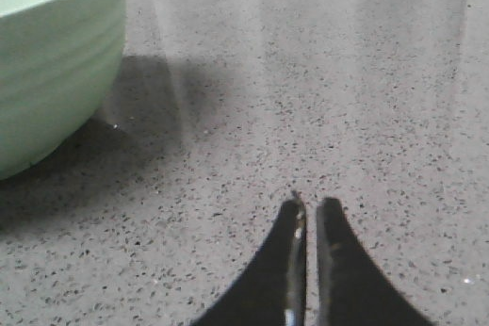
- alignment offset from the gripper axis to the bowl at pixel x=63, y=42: Left by 0.10 m and up by 0.03 m.
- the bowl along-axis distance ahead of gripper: 0.10 m.
